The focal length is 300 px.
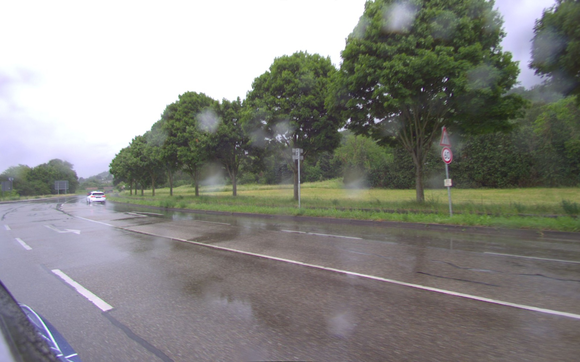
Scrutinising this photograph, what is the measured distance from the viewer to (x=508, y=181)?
37.5 m

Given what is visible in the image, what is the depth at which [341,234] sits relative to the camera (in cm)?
1310

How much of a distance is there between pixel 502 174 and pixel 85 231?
4423 cm

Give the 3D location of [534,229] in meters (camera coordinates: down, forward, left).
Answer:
(1.38, 8.61, -7.10)

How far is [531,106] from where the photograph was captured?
47.4ft

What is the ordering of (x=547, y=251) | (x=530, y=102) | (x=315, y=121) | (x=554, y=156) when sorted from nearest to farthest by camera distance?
(x=547, y=251) < (x=530, y=102) < (x=315, y=121) < (x=554, y=156)

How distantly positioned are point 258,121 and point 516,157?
113 ft

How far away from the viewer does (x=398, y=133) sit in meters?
16.7

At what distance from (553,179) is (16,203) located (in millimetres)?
73766

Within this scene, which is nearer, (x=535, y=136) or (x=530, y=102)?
(x=530, y=102)

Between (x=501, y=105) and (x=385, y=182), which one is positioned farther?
(x=385, y=182)

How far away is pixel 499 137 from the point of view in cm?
4007

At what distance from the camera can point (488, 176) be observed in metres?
38.8

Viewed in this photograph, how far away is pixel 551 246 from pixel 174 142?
111 ft

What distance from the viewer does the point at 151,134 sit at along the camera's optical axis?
43523 millimetres

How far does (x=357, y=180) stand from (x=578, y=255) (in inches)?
1777

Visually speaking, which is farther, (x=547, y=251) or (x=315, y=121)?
(x=315, y=121)

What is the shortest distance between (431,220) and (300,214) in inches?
227

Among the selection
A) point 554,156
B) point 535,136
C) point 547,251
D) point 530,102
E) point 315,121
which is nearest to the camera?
point 547,251

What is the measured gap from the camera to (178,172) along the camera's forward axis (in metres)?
44.5

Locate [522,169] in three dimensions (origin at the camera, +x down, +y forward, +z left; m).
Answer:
(-1.22, 36.54, -28.71)

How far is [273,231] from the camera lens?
15.7 meters

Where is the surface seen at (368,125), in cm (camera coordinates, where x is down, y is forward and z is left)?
(-321, 1832, -501)
